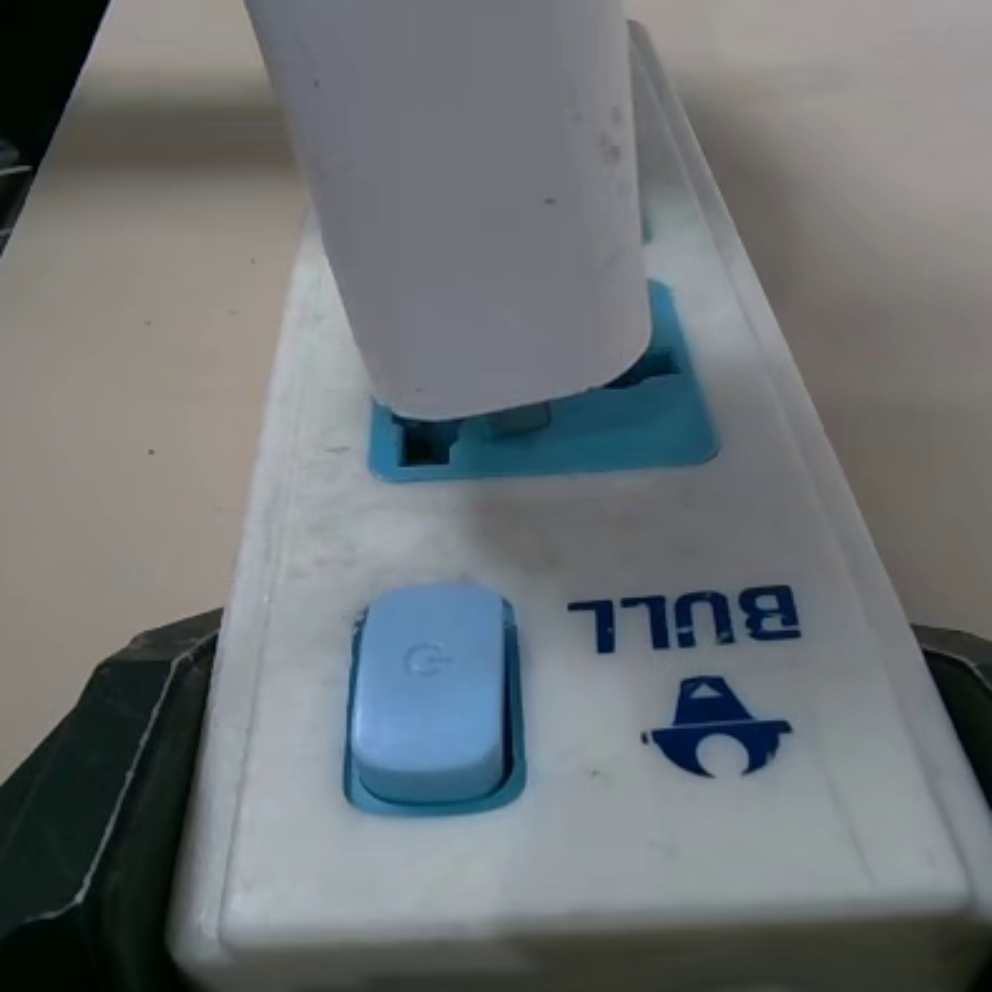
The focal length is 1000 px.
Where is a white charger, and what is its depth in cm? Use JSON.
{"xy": [460, 156], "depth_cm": 6.9}
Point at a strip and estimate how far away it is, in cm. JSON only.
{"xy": [734, 701], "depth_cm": 6.9}
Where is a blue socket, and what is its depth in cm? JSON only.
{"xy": [543, 423], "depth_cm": 8.9}
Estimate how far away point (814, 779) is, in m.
0.065
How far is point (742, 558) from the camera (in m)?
0.078
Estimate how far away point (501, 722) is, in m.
0.068
